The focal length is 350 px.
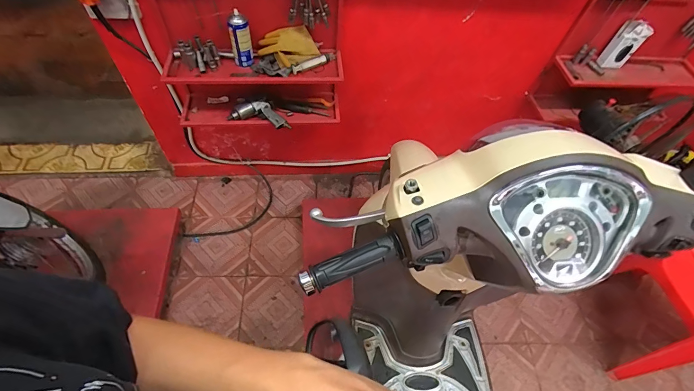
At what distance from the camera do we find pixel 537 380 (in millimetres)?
1360

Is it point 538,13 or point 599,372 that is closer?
point 538,13

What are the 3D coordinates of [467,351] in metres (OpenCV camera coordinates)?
(0.354, 0.459, 1.034)

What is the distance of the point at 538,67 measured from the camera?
137.9cm

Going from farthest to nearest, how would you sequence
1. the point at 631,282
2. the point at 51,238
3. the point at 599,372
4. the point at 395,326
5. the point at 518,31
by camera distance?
the point at 631,282 > the point at 599,372 > the point at 518,31 > the point at 51,238 > the point at 395,326

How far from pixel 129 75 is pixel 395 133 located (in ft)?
3.552

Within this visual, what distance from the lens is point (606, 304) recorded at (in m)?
1.600

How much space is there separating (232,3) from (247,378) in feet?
3.377

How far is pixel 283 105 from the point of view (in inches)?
52.38

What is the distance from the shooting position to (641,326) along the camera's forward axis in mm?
1467

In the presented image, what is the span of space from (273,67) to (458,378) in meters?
1.093

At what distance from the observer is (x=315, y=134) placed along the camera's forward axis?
1.585m

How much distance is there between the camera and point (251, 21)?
1.070m

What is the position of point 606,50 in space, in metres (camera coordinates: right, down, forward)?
(0.967, -0.538, 1.309)

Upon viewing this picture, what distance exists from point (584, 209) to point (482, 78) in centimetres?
113.5

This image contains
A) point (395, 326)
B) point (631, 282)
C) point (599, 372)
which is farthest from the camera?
point (631, 282)

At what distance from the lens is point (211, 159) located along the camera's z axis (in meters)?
1.655

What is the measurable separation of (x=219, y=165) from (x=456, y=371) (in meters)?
1.323

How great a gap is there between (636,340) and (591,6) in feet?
4.321

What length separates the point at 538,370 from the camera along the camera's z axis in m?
1.380

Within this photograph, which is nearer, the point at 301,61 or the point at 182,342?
the point at 182,342

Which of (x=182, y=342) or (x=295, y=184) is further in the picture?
(x=295, y=184)

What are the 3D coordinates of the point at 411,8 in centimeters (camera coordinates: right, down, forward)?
(20.8, -60.3, 112.9)
